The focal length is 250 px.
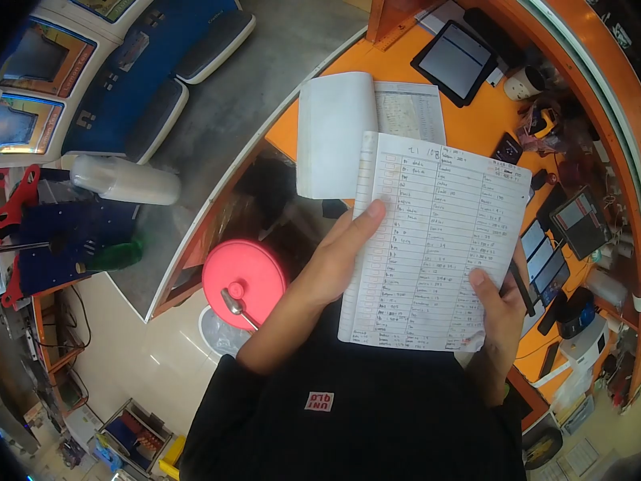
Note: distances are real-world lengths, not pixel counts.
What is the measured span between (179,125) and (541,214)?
3.685 feet

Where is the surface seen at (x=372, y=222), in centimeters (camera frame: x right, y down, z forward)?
(4.2, -1.5, 19.3)

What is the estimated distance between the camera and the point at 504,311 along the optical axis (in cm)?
18.5

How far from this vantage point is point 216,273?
0.837 m

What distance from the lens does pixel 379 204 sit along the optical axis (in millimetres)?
193

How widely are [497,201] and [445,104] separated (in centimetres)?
46.9

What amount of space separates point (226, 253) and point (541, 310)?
1.121m

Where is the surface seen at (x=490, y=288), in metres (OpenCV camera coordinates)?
(0.165, 0.047, 0.196)

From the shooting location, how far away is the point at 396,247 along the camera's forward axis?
21.6 centimetres

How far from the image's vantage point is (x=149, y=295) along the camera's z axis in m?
0.661

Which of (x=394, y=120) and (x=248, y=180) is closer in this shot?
(x=394, y=120)

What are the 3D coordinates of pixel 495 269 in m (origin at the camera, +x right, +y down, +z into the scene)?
(0.181, 0.030, 0.207)

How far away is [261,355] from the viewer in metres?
0.303

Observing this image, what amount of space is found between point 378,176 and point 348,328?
0.152m

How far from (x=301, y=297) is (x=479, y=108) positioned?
664 millimetres

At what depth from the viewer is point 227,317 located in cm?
85.0

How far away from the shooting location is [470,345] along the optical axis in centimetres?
22.1

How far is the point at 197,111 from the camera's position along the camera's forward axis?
22.74 inches

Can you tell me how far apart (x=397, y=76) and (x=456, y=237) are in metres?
0.511
